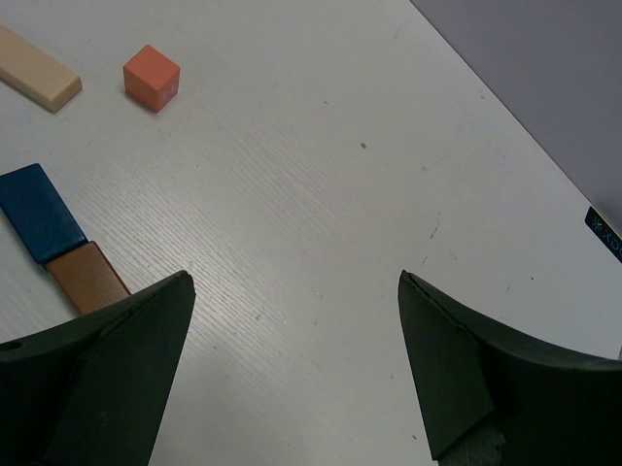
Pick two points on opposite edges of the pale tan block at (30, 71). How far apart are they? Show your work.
Physical size ≈ 3.2 cm
Opposite edges: (18, 90), (43, 53)
Size in the image = sqrt((43 - 18)^2 + (90 - 53)^2) = 45 px
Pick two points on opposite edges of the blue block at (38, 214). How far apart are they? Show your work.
Physical size ≈ 5.9 cm
Opposite edges: (11, 172), (63, 253)
Size in the image = sqrt((63 - 11)^2 + (253 - 172)^2) = 96 px
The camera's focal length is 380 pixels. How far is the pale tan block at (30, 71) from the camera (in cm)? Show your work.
Depth = focal length * physical size / size in the image = 380 * 3.2 / 45 = 27.0 cm
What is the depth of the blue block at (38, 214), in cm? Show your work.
Depth = focal length * physical size / size in the image = 380 * 5.9 / 96 = 23.4 cm
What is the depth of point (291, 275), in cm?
31.1
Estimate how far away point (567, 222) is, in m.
0.469
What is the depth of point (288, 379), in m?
0.287
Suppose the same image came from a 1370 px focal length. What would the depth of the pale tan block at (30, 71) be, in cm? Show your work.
Depth = focal length * physical size / size in the image = 1370 * 3.2 / 45 = 97.4 cm
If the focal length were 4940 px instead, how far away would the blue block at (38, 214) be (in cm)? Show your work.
Depth = focal length * physical size / size in the image = 4940 * 5.9 / 96 = 303.6 cm
